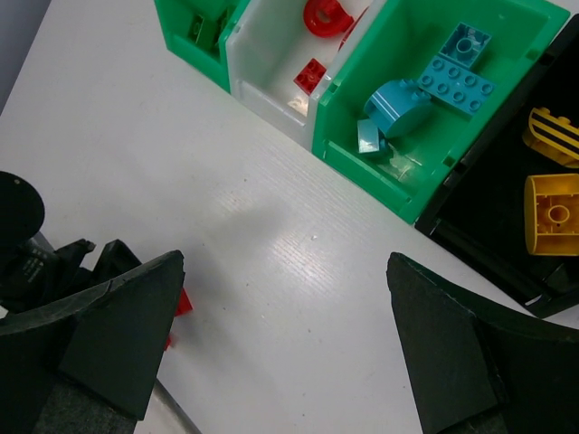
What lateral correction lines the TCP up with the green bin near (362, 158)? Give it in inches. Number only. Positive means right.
2.5
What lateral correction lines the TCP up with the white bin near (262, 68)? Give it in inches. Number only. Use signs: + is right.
-1.4
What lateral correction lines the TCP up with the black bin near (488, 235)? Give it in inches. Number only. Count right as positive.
6.9
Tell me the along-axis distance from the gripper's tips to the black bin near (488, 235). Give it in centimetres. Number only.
10.7
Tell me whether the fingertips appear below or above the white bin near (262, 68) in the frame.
below
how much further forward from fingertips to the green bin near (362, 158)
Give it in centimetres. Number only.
16.8
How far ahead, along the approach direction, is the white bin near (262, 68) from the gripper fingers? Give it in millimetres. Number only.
293
